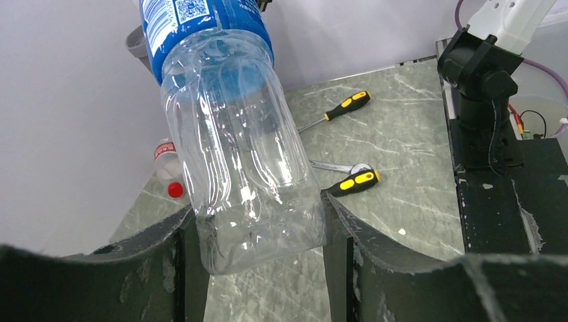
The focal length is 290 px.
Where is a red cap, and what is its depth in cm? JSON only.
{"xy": [174, 188], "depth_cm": 63.3}
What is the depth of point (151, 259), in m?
0.069
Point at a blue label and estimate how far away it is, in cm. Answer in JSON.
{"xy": [174, 18], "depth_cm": 12.2}
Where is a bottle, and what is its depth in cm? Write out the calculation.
Pixel: (253, 188)
Opposite edges: (174, 140), (288, 110)
Span in pixels = sqrt((288 - 174)**2 + (140 - 110)**2) = 118 px
Actual span ~ 5.2 cm
Depth = focal length * actual span / span in pixels = 290 * 5.2 / 118 = 12.8 cm
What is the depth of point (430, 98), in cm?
55.2
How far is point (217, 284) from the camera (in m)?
0.465
